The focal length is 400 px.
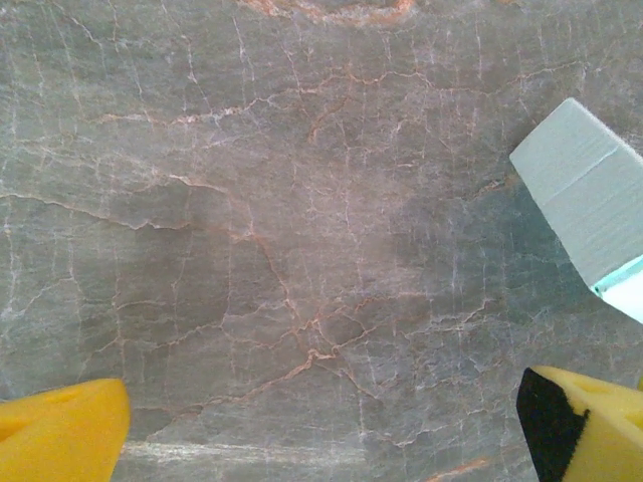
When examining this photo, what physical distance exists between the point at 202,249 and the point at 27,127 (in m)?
0.078

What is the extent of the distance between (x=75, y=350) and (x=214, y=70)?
0.128 m

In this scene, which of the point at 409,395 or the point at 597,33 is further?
the point at 597,33

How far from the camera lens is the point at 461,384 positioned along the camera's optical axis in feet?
0.733

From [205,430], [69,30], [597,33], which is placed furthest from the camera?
[597,33]

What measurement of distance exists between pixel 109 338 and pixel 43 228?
50 millimetres

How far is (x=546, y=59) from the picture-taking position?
0.229 metres

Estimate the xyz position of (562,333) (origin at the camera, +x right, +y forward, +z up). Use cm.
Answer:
(15.6, 24.9, -5.8)

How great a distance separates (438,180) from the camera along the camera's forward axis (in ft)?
0.684

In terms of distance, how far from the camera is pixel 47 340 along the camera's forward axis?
15.2 centimetres

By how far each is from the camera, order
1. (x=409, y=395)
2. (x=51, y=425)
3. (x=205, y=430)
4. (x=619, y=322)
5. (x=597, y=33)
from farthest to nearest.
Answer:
(x=619, y=322) → (x=597, y=33) → (x=409, y=395) → (x=205, y=430) → (x=51, y=425)

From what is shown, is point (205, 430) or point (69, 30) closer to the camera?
point (69, 30)

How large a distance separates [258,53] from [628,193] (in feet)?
0.541

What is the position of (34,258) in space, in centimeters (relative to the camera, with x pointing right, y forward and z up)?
(-10.7, 14.9, -0.6)

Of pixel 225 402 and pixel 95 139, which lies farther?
pixel 225 402

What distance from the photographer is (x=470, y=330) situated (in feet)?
0.732

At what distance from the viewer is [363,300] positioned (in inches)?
7.80

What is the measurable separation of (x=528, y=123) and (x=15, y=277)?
10.34 inches

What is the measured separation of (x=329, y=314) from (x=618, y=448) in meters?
0.135

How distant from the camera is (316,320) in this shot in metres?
0.191

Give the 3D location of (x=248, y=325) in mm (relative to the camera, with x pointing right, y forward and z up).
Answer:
(-31, 179, -38)

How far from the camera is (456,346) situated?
220 millimetres

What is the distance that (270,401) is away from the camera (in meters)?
0.185
